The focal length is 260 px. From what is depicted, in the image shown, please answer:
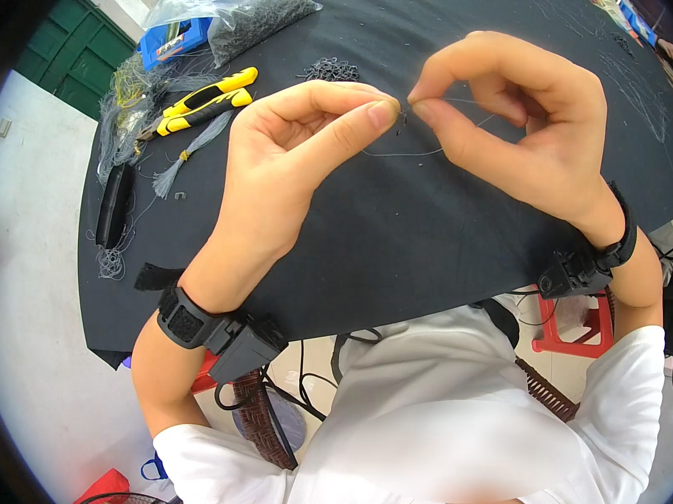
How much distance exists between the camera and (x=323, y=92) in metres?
0.105

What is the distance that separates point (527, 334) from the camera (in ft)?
2.597

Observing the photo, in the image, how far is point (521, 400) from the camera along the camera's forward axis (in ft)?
0.528

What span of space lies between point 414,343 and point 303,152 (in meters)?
0.264

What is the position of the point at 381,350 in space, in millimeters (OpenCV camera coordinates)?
(55, 125, 305)

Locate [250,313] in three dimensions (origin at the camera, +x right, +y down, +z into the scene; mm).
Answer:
(-68, 48, 191)

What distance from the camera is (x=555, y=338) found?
2.043ft

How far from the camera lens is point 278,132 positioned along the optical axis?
12.1 cm

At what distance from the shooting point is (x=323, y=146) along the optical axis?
0.324 ft

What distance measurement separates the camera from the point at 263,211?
0.109m

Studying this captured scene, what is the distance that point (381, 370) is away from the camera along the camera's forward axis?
281mm

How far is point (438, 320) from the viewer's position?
0.300 metres

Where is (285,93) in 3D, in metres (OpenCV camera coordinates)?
(-0.027, -0.078, 0.108)
